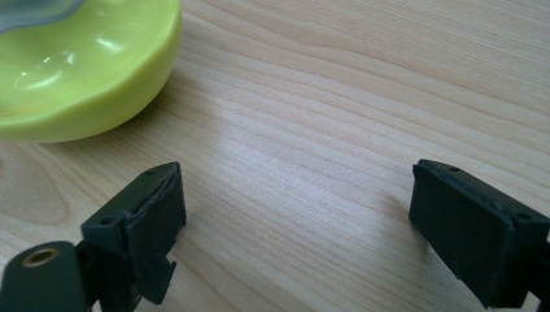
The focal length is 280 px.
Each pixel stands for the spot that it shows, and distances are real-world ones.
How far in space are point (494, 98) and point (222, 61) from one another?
130mm

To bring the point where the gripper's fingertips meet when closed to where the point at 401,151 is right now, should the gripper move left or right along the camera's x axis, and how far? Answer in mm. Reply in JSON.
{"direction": "right", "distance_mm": 44}

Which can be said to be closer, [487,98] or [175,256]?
[175,256]

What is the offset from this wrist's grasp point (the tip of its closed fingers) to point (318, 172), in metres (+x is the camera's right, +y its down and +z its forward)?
(0.009, 0.000, -0.001)

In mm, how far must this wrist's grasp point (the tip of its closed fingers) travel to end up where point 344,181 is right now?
19

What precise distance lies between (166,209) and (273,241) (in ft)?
0.133

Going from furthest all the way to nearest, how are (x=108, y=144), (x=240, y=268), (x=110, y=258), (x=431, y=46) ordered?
(x=431, y=46), (x=108, y=144), (x=240, y=268), (x=110, y=258)

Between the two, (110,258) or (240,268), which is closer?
(110,258)

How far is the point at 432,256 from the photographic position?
9.7 cm

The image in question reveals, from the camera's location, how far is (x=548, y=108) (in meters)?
0.127

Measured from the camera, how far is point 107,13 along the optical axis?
4.66 inches

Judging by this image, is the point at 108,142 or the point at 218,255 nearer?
the point at 218,255

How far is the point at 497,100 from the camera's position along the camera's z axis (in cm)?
12.9

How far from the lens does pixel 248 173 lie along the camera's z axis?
0.111 meters

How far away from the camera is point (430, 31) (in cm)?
15.1

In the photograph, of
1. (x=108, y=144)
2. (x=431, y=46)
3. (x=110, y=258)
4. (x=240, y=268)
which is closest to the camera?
(x=110, y=258)

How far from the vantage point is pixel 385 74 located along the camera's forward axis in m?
0.136

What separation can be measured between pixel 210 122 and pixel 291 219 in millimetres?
54

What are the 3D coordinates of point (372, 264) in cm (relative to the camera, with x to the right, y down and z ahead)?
(3.3, 3.7, 9.6)

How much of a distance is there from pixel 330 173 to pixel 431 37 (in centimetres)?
10.0

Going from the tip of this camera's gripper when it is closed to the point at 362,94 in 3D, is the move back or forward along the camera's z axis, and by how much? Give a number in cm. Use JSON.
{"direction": "forward", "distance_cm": 1.8}

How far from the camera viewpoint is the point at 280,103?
12.7 centimetres

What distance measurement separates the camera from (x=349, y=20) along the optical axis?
15.5 cm

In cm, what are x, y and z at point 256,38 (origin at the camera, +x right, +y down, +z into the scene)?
(-1.0, -6.2, 14.8)

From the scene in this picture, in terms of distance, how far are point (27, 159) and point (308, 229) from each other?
0.116 meters

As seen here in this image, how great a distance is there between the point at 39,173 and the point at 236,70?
9.3 centimetres

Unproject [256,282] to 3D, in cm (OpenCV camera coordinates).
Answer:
(-0.6, 4.2, 9.3)
